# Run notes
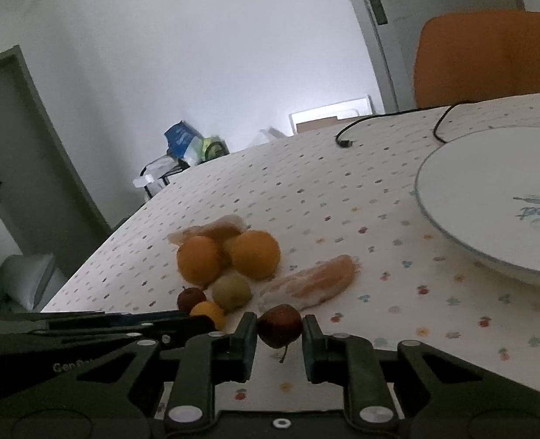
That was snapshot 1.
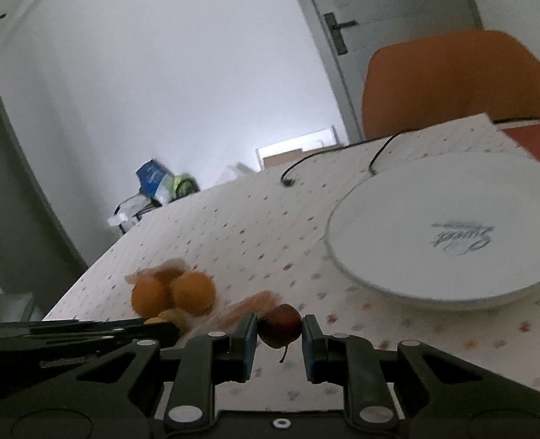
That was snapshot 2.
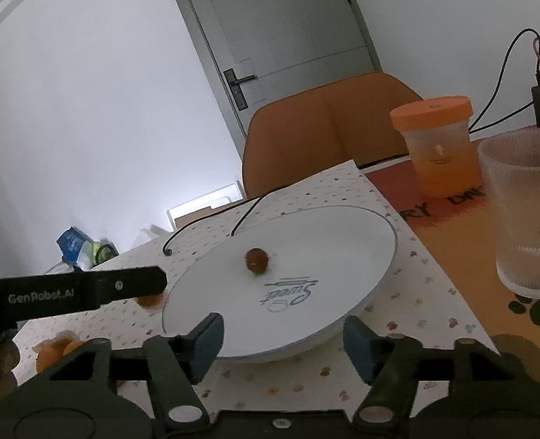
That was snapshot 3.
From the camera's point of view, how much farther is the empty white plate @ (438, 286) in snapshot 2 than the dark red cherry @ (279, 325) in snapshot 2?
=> around 0.06 meters
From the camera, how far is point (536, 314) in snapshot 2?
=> around 0.14 meters
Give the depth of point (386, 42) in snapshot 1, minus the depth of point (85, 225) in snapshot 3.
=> -0.55 meters
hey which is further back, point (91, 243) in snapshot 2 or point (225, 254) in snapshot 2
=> point (91, 243) in snapshot 2
